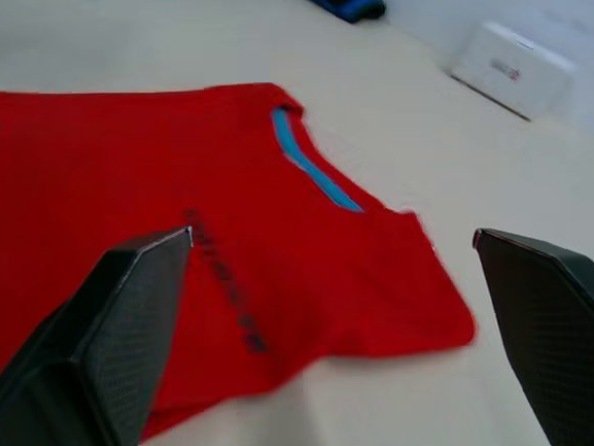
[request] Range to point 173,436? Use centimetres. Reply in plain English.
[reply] From the viewpoint of this photo, point 173,436 is 12.4 centimetres away.
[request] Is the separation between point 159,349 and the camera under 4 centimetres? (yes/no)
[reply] No
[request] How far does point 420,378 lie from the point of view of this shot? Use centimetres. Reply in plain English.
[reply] The distance between the lens and point 420,378 is 16.0 centimetres.
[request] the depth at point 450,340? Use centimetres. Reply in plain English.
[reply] Seen from the camera, point 450,340 lies at a depth of 18.0 centimetres.
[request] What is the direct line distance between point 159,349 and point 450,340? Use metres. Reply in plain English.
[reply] Taking depth into account, point 159,349 and point 450,340 are 0.143 metres apart.
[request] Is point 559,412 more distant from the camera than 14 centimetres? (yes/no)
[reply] No
